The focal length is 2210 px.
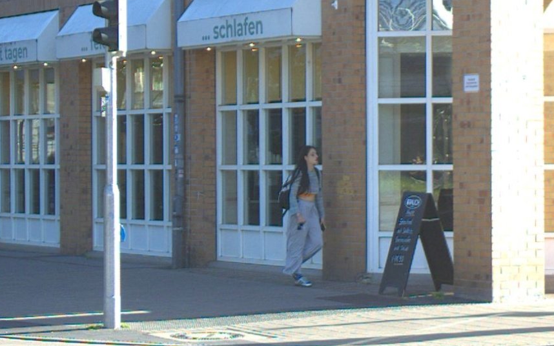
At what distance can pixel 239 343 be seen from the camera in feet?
68.5

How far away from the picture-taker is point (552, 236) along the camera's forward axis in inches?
953

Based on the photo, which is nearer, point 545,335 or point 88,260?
point 545,335

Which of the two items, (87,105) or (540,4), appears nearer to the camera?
(540,4)

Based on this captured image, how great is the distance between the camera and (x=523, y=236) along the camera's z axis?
24.0 meters

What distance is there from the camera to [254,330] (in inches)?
869

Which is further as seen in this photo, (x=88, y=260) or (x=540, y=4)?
(x=88, y=260)

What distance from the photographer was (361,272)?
26.7 m

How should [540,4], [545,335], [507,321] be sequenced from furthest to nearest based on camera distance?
[540,4], [507,321], [545,335]

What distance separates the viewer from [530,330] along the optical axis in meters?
21.4

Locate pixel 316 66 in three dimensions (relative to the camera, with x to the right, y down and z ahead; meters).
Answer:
(0.50, -1.35, 28.23)

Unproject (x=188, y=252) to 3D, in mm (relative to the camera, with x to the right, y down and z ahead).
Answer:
(-1237, 1114, 31040)

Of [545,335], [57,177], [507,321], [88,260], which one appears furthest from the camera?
[57,177]

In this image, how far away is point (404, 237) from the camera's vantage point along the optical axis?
2649 cm

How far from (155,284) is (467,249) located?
3.96 metres

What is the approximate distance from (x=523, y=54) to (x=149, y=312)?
193 inches

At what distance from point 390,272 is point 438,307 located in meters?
3.03

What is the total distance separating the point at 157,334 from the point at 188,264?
8.90m

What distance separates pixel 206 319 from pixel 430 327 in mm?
2654

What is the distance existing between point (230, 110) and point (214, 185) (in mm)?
1028

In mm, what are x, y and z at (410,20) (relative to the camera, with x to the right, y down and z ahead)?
(1587, -1810, 26512)

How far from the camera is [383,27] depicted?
86.9ft

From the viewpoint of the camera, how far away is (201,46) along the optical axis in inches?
1163
